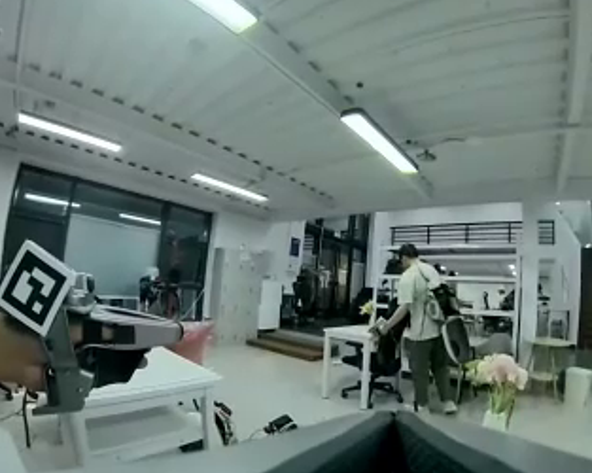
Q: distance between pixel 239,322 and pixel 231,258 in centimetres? 125 centimeters.
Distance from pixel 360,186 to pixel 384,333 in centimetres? 266 centimeters.
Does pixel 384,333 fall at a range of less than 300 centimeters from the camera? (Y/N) Y.
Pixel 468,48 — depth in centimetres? 159 centimeters.
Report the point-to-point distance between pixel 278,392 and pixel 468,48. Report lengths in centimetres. 361 centimeters.
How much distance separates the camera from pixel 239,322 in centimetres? 566 centimeters.
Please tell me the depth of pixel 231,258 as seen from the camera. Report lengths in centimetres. 567 centimeters.
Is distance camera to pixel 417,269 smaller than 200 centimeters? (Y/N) N.
